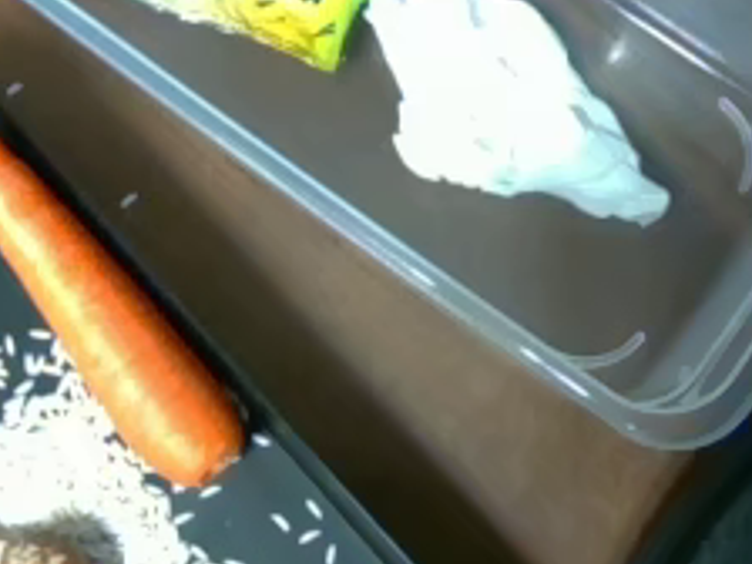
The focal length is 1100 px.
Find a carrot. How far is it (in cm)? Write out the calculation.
Location: (152, 384)
Edges: (52, 323), (119, 268)
Span in pixels = sqrt((119 - 52)^2 + (323 - 268)^2) = 87 px
True span: about 2.6 cm
Distance from the camera = focal length * true span / span in pixels = 1100 * 2.6 / 87 = 32.9 cm
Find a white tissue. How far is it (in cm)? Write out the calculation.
Location: (511, 132)
Edges: (414, 170), (565, 59)
Span in pixels = sqrt((565 - 414)^2 + (170 - 59)^2) = 187 px
True span: about 5.6 cm
Distance from the camera = focal length * true span / span in pixels = 1100 * 5.6 / 187 = 32.9 cm
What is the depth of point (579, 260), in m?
0.339
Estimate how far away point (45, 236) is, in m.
0.331
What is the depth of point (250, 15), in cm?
35.1
